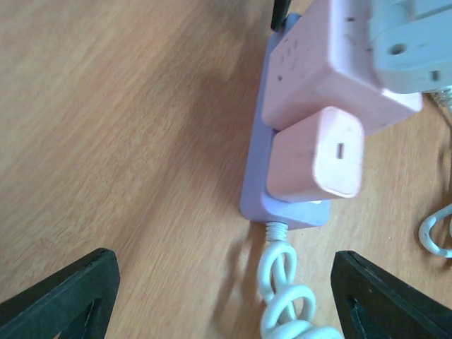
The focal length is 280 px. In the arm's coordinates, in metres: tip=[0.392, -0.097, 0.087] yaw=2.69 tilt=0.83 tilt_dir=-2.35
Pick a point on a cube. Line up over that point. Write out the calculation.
Cube: pixel (331, 70)
Spot straight below the gripper: (183, 261)
Error right in the image ≈ 0.042 m
Error up in the image ≈ 0.079 m
Image right, in the arm's axes = (cos(yaw), sin(yaw)) = (cos(2.69), sin(2.69)) = (-0.900, 0.436)
Image up, in the arm's axes = (-sin(yaw), cos(yaw)) = (-0.436, -0.900)
Move = error right * image right + error up * image up = 0.042 * (-0.900, 0.436) + 0.079 * (-0.436, -0.900) = (-0.072, -0.053) m
Goal = tip + move = (0.392, -0.097) + (-0.072, -0.053) = (0.320, -0.150) m
Length of the move = sqrt((-0.072)^2 + (-0.053)^2) = 0.089 m
Already lined up (within 0.02 m)? 0.089 >= 0.02, so no
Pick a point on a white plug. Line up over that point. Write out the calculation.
White plug: pixel (413, 42)
Spot straight below the gripper: (183, 261)
Error right in the image ≈ 0.068 m
Error up in the image ≈ 0.086 m
Image right, in the arm's axes = (cos(yaw), sin(yaw)) = (cos(2.69), sin(2.69)) = (-0.900, 0.436)
Image up, in the arm's axes = (-sin(yaw), cos(yaw)) = (-0.436, -0.900)
Move = error right * image right + error up * image up = 0.068 * (-0.900, 0.436) + 0.086 * (-0.436, -0.900) = (-0.099, -0.048) m
Goal = tip + move = (0.392, -0.097) + (-0.099, -0.048) = (0.293, -0.145) m
Length of the move = sqrt((-0.099)^2 + (-0.048)^2) = 0.110 m
Already lined up (within 0.02 m)? 0.110 >= 0.02, so no
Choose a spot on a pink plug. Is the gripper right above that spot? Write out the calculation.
Pink plug: pixel (318, 159)
Spot straight below the gripper: (183, 261)
Error right in the image ≈ 0.043 m
Error up in the image ≈ 0.044 m
Image right, in the arm's axes = (cos(yaw), sin(yaw)) = (cos(2.69), sin(2.69)) = (-0.900, 0.436)
Image up, in the arm's axes = (-sin(yaw), cos(yaw)) = (-0.436, -0.900)
Move = error right * image right + error up * image up = 0.043 * (-0.900, 0.436) + 0.044 * (-0.436, -0.900) = (-0.058, -0.021) m
Goal = tip + move = (0.392, -0.097) + (-0.058, -0.021) = (0.334, -0.118) m
Length of the move = sqrt((-0.058)^2 + (-0.021)^2) = 0.062 m
Lined up (within 0.02 m)? 0.062 >= 0.02, so no
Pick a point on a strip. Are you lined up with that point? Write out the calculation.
Strip: pixel (258, 163)
Spot straight below the gripper: (183, 261)
Error right in the image ≈ 0.038 m
Error up in the image ≈ 0.057 m
Image right, in the arm's axes = (cos(yaw), sin(yaw)) = (cos(2.69), sin(2.69)) = (-0.900, 0.436)
Image up, in the arm's axes = (-sin(yaw), cos(yaw)) = (-0.436, -0.900)
Move = error right * image right + error up * image up = 0.038 * (-0.900, 0.436) + 0.057 * (-0.436, -0.900) = (-0.059, -0.035) m
Goal = tip + move = (0.392, -0.097) + (-0.059, -0.035) = (0.333, -0.132) m
Length of the move = sqrt((-0.059)^2 + (-0.035)^2) = 0.069 m
Lined up (within 0.02 m)? 0.069 >= 0.02, so no
